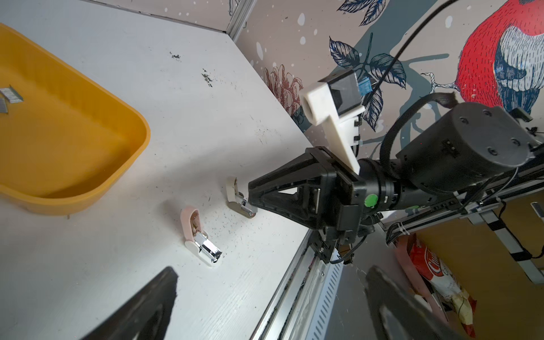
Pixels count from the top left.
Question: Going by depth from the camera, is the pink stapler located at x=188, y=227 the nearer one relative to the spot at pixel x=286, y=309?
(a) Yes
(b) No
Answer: (a)

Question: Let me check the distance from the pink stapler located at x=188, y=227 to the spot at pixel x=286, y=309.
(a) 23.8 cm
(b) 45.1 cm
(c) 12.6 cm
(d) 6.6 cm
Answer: (a)

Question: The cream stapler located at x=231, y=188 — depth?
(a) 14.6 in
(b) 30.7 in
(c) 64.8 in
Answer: (a)

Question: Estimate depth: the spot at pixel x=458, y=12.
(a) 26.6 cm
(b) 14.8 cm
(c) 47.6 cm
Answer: (c)

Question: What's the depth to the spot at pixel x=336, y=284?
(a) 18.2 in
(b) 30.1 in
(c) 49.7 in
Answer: (a)

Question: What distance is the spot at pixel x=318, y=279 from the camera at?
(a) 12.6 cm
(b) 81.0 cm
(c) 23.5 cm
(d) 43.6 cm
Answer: (d)

